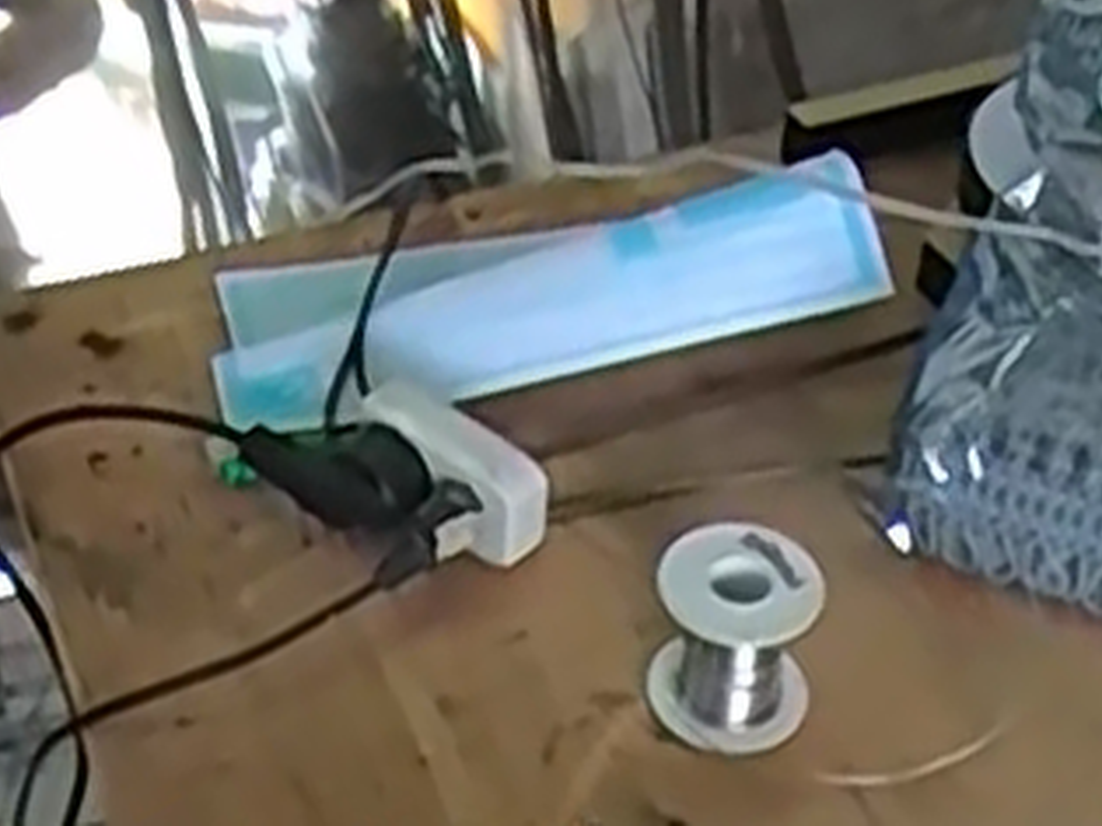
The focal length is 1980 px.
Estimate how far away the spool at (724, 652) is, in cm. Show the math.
Opposite edges: (735, 521), (735, 756)
True size ~ 7.9 cm
Apparent size = 756 - 521 = 235 px
Depth = focal length * true size / apparent size = 1980 * 7.9 / 235 = 66.6 cm
